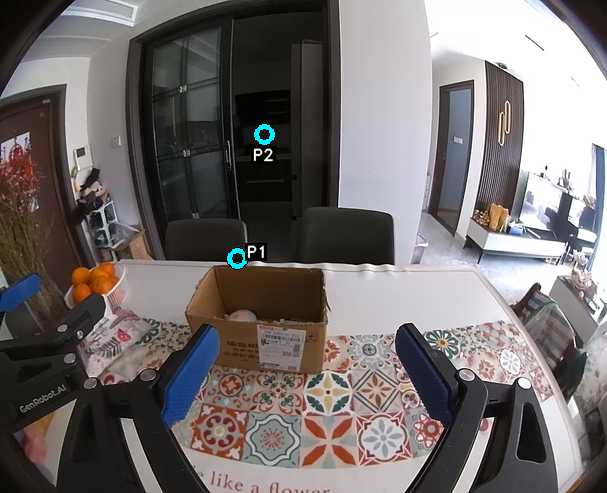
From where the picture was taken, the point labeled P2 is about 300.5 centimetres away.
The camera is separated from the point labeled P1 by 80.1 centimetres.
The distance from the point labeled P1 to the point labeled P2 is 288.4 centimetres.
